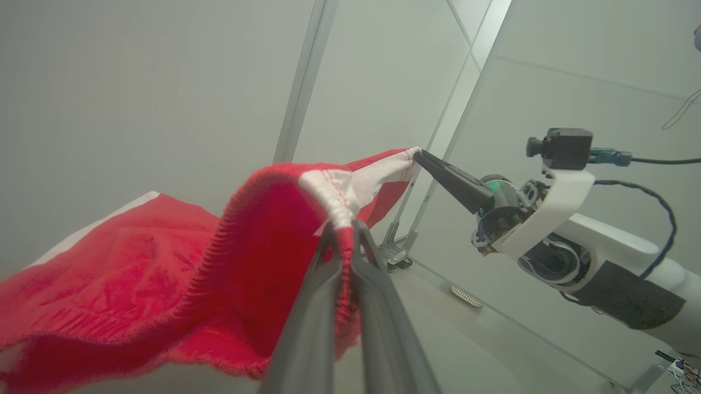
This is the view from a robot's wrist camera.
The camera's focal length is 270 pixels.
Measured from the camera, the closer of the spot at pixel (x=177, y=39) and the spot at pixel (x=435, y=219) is the spot at pixel (x=177, y=39).
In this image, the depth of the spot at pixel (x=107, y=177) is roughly 44cm.
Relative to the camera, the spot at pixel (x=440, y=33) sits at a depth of 101cm.
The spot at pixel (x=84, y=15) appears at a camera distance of 33cm.
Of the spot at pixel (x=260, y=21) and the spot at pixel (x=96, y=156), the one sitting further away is the spot at pixel (x=260, y=21).
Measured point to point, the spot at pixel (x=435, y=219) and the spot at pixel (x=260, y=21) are 115cm apart.
